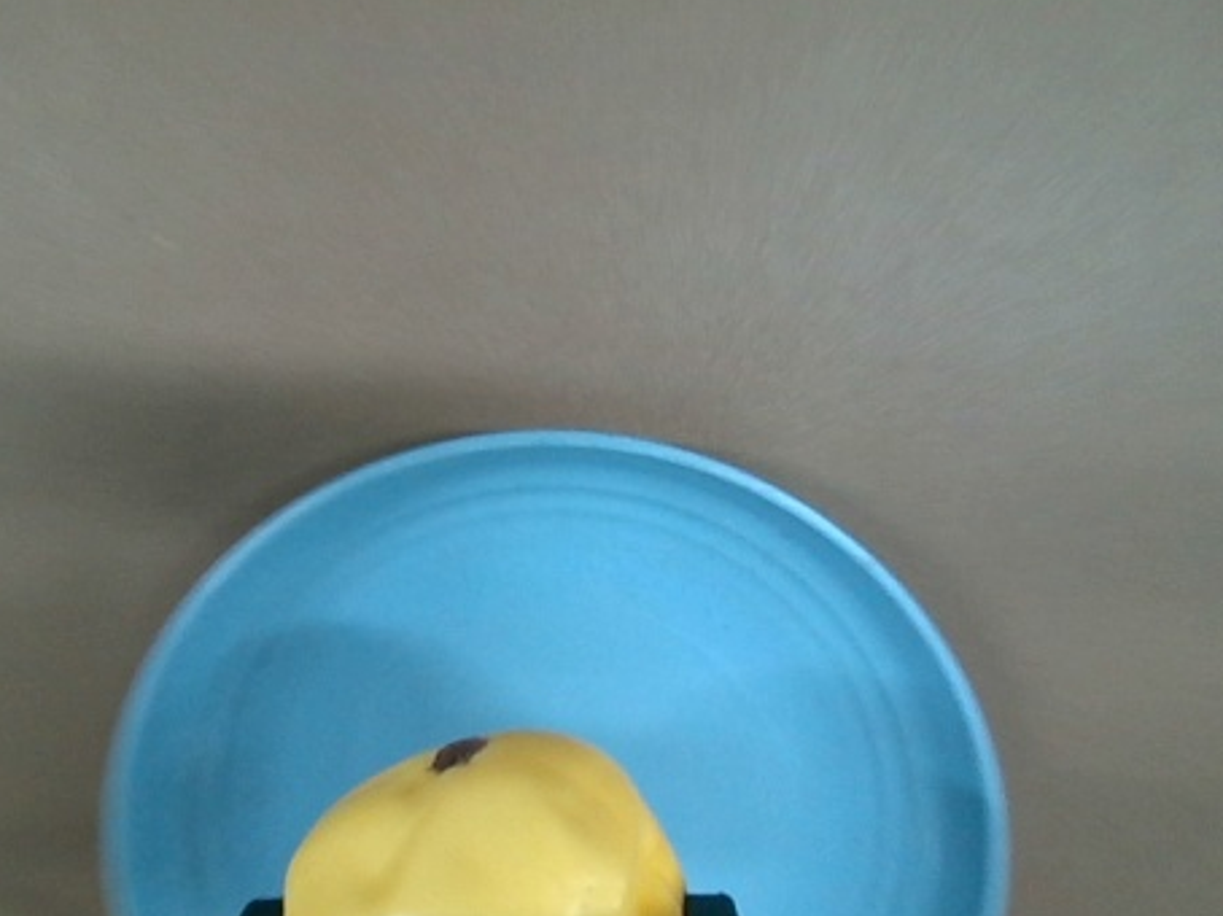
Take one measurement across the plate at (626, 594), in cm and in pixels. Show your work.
Real span ≈ 18.5 cm
Edge pixels: (131, 695), (997, 775)
Span in pixels = √((997 - 131)² + (775 - 695)²) = 870 px
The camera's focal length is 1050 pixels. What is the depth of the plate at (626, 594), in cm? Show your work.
Distance from the camera = focal length × real span / span in pixels = 1050 × 18.5 / 870 = 22.3 cm
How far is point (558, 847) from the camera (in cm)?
14.3
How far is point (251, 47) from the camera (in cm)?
21.8
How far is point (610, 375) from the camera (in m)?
0.228
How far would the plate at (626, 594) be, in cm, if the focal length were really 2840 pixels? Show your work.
Distance from the camera = focal length × real span / span in pixels = 2840 × 18.5 / 870 = 60.4 cm
